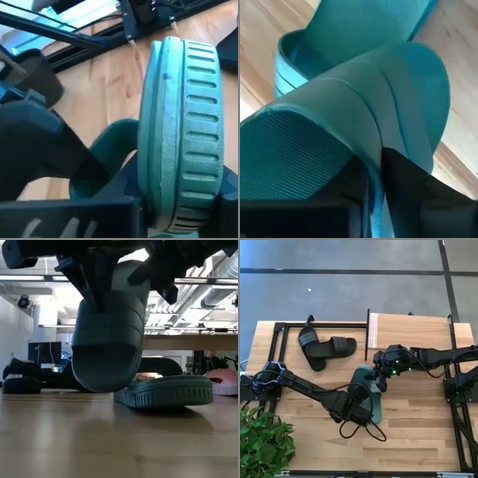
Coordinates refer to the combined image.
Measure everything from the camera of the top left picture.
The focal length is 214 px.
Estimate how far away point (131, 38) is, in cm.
50.9
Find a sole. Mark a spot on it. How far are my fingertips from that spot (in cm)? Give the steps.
Where the fingertips would meet: pixel (169, 156), depth ≈ 10.9 cm
Sole: pixel (182, 165), depth ≈ 6.1 cm
Forward = object depth − fingertip depth = 6.1 − 10.9 = -4.8 cm
Right of the fingertips ≈ -0.1 cm
Down from the fingertips ≈ -0.6 cm
Total distance = √(forward² + right² + down²) = √((-4.8)² + (-0.1)² + (-0.6)²) = 4.8 cm
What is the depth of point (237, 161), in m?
0.293
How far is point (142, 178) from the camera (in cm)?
6.7
